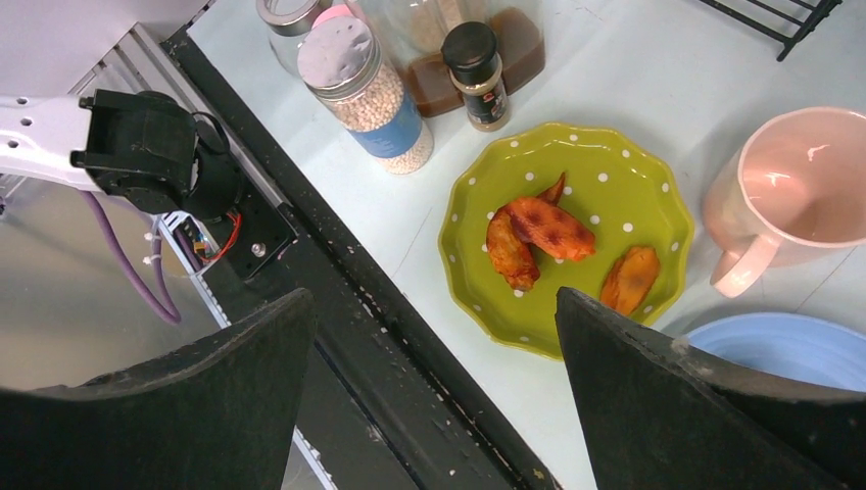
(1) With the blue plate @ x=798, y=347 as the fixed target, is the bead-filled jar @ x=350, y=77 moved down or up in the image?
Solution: Down
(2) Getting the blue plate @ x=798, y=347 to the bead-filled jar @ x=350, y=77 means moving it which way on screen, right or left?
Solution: Left
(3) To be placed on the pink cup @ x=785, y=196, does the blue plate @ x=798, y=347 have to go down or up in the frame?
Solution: Up
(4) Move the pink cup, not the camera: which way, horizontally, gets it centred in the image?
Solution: Left
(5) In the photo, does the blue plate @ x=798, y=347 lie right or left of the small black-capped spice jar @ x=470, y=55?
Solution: Right
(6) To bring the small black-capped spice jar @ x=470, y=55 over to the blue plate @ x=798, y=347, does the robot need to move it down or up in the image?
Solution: Down
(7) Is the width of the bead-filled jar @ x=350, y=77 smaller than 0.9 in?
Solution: No
